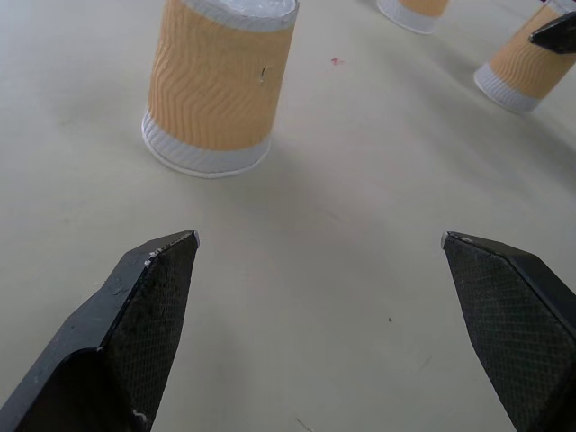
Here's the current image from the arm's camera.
**Judge whether the surface at [533, 270] lies more than 3.1 cm away from the camera. Answer yes or no.**
yes

**Check: the surface at [309, 217] nearer than 9 cm to camera? Answer yes or no.**
no

**If I'm looking through this camera, how far away is the surface at [87, 202]? Reply in plain English.**
Roughly 17.0 cm.

**distance camera the surface at [319, 192]
Reply in plain English.**
The camera is 21.4 cm from the surface at [319, 192].

